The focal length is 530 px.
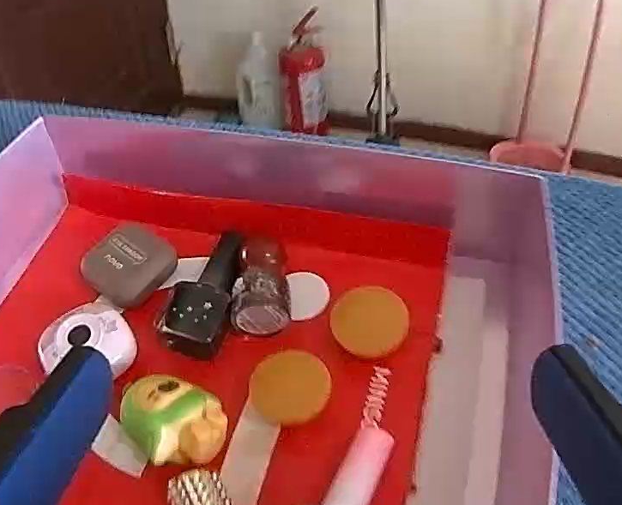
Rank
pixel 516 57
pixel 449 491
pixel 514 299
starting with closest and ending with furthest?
pixel 449 491
pixel 514 299
pixel 516 57

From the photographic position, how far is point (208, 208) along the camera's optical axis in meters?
0.308

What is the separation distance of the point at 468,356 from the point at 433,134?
1.314 metres

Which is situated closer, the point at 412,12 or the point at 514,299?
the point at 514,299

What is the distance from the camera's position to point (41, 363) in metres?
0.241

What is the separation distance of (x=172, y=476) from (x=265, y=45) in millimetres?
1362

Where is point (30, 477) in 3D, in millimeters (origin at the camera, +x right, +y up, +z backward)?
(-47, -39, -74)

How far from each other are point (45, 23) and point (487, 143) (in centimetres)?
121.6

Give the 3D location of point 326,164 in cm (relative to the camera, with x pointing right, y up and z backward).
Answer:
(0.8, 4.7, -27.6)

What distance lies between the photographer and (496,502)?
206 millimetres

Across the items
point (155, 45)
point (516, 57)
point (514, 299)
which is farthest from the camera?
point (155, 45)

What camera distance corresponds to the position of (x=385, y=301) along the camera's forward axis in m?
0.257

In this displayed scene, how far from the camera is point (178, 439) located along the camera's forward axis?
210 millimetres

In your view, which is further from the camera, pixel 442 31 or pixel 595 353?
pixel 442 31

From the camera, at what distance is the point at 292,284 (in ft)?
0.959

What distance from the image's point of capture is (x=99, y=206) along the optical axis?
332mm

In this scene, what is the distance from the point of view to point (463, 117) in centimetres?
141.8

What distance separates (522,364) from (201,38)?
1498 millimetres

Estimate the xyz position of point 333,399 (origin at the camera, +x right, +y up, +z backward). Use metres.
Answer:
(0.010, -0.070, -0.246)

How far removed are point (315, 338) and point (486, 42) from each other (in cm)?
120.3

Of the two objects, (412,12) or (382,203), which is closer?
(382,203)

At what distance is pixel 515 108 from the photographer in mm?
1340

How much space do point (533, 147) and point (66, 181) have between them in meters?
1.285
